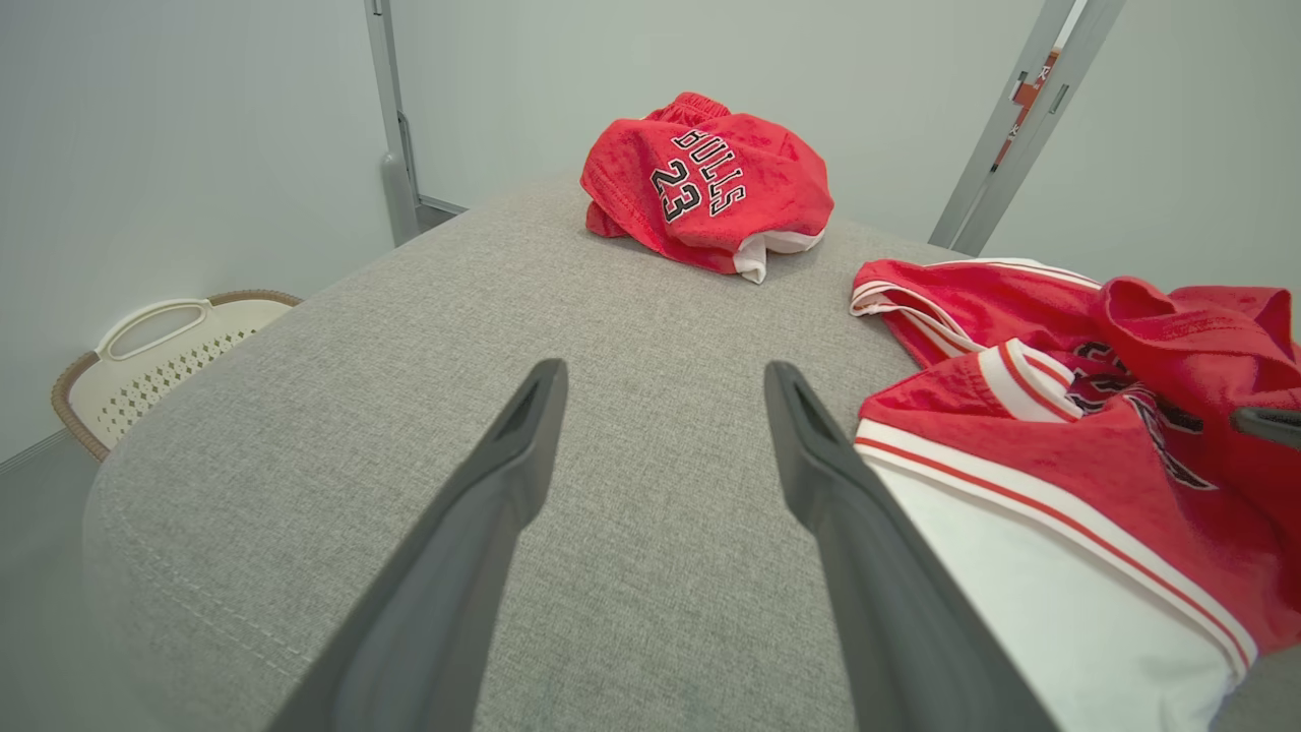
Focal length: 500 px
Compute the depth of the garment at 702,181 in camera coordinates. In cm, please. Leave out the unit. 32.7
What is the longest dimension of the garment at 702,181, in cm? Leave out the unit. 16.8
